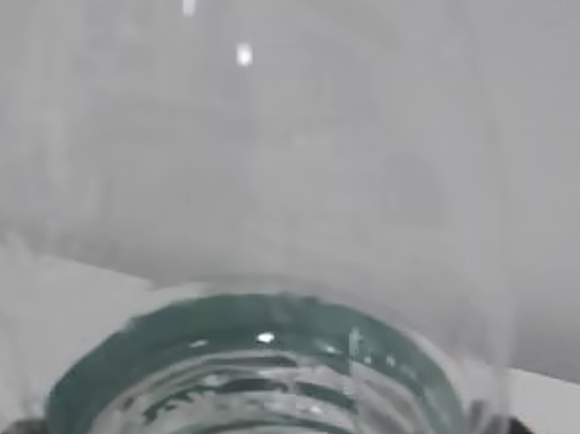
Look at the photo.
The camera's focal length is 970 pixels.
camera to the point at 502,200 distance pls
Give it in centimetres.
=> I'd estimate 36.0cm.
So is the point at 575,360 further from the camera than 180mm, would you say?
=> Yes.
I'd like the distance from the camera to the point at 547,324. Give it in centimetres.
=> 37.7cm, roughly.
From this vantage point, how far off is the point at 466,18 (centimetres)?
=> It's roughly 33.4cm from the lens.
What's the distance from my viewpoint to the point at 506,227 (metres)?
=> Close to 0.364m.
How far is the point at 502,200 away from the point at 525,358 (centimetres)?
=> It's about 7.0cm.
